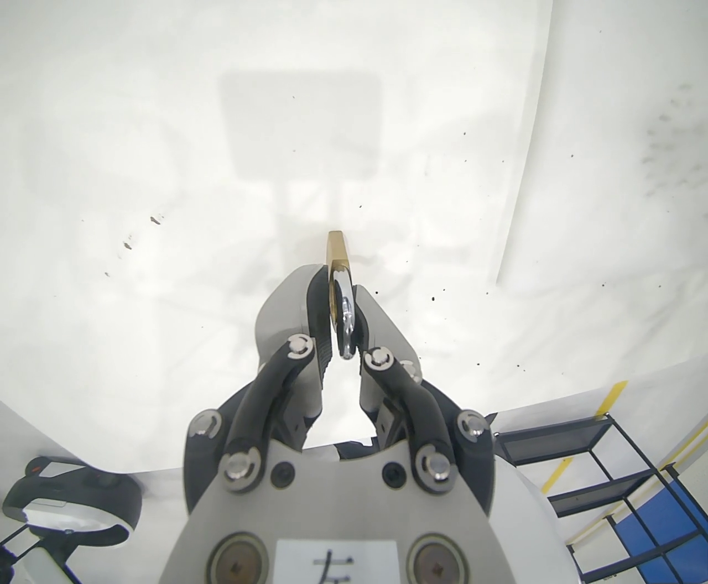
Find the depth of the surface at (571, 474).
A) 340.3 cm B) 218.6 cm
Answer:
B)
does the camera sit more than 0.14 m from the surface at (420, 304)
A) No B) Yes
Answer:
B)
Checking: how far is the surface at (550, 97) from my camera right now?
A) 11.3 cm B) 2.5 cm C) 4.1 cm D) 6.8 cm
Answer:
A)
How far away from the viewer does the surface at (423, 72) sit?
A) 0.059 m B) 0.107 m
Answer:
B)
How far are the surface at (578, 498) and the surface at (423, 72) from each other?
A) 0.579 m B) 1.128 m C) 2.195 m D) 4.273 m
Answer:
C)
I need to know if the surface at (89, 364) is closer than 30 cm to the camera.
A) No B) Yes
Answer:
B)
